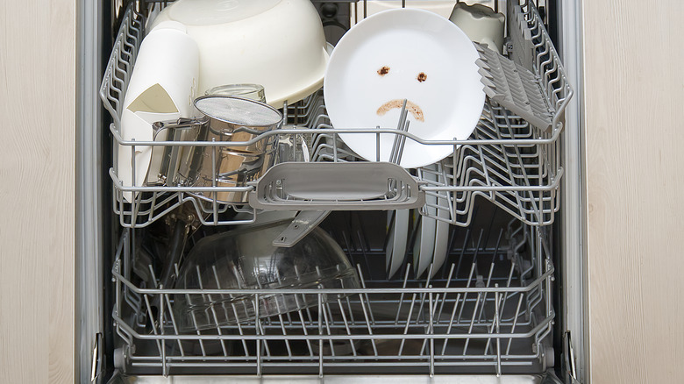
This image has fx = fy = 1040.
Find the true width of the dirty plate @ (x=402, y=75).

0.19 m.

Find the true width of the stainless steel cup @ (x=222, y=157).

0.13 m.

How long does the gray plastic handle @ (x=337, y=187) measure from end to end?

0.18 m.

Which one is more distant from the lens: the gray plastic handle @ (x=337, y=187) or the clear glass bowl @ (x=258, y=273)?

The clear glass bowl.

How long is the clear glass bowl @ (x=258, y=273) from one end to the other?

0.23 m.

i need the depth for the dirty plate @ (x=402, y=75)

1.27 m.

